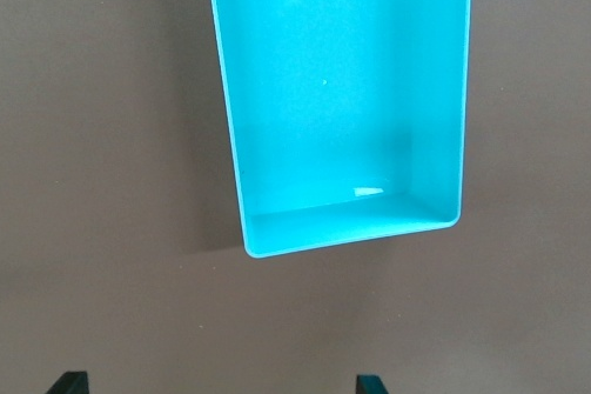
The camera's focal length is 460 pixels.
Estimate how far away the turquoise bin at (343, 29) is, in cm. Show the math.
Physical size ~ 25.5 cm
Edge pixels: (226, 96), (464, 96)
Size in the image = 464 - 226 = 238 px
Depth = focal length * physical size / size in the image = 460 * 25.5 / 238 = 49.3 cm
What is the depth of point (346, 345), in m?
0.663
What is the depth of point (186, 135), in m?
0.532
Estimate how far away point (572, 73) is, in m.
0.566
